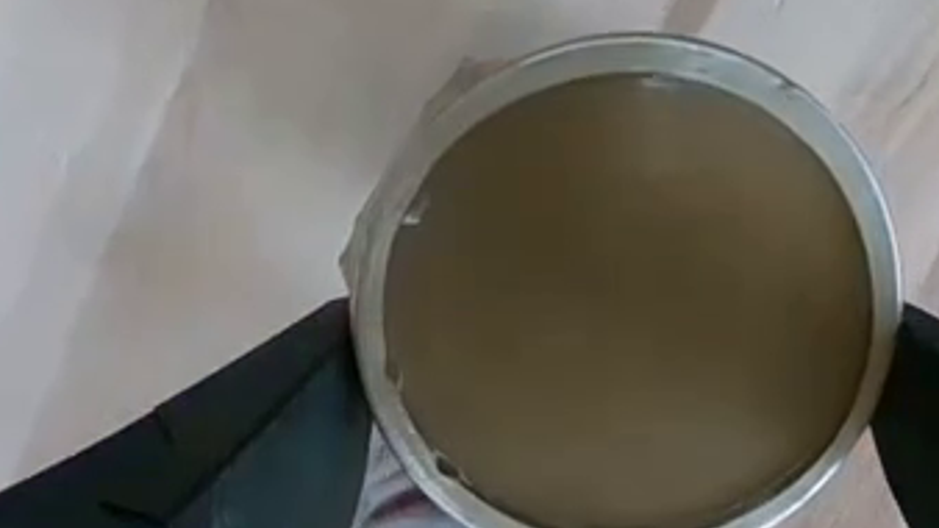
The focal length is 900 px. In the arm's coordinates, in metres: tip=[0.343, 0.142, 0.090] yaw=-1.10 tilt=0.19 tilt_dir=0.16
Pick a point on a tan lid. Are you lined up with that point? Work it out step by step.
Tan lid: at (618, 304)
Where the gripper would land: (621, 337)
Error right in the image ≈ -0.003 m
Error up in the image ≈ 0.008 m
Image right, in the arm's axes = (cos(yaw), sin(yaw)) = (cos(-1.10), sin(-1.10)) = (0.454, -0.891)
Image up, in the arm's axes = (-sin(yaw), cos(yaw)) = (0.891, 0.454)
Move = error right × image right + error up × image up = -0.003 × (0.454, -0.891) + 0.008 × (0.891, 0.454) = (0.006, 0.006) m
New position = tip + move = (0.343, 0.142) + (0.006, 0.006) = (0.349, 0.148) m
Distance to move = √(0.006² + 0.006²) = 0.008 m
Lined up (within 0.02 m)? 0.008 < 0.02, so yes
